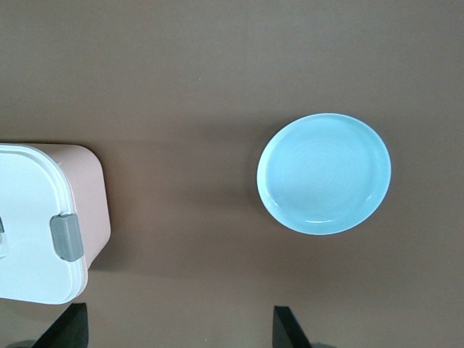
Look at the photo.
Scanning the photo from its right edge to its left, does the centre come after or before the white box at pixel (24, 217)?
before

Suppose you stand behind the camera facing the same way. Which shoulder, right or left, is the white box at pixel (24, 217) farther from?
right

